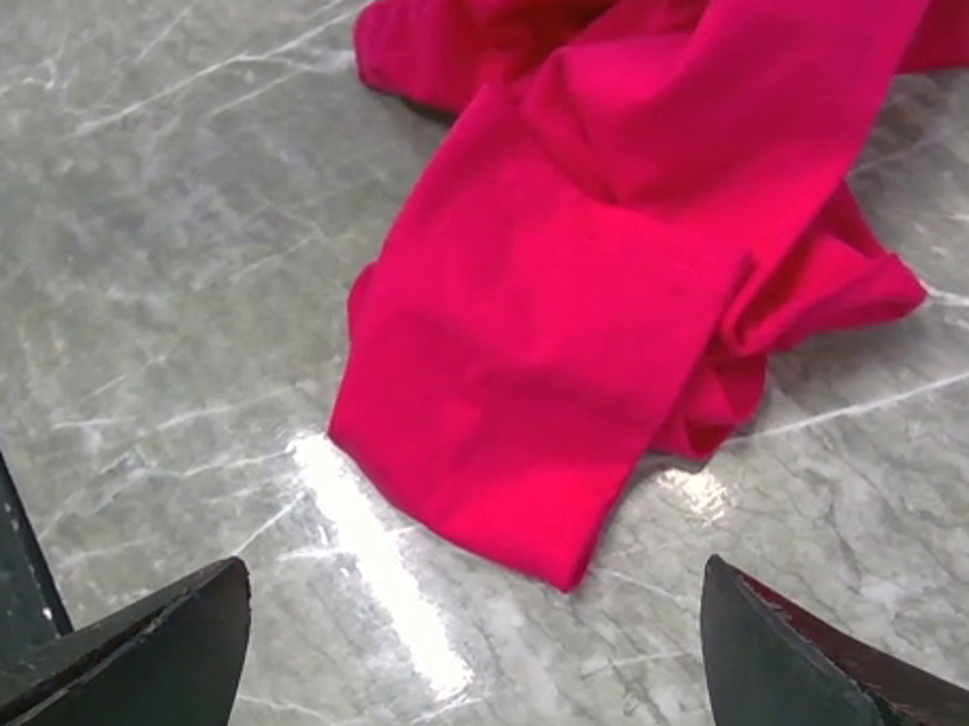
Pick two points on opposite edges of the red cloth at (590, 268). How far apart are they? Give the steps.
Actual size ≈ 19.6 cm
Edges: (382, 255), (920, 290)
Size in the image = √((920 - 382)² + (290 - 255)²) = 539 px
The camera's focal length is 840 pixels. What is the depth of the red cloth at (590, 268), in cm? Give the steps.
Depth = focal length · actual size / size in the image = 840 · 19.6 / 539 = 30.5 cm
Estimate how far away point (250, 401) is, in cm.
39.3
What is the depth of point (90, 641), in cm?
10.2
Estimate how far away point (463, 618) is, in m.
0.34
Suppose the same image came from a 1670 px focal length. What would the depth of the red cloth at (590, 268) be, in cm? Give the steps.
Depth = focal length · actual size / size in the image = 1670 · 19.6 / 539 = 60.7 cm
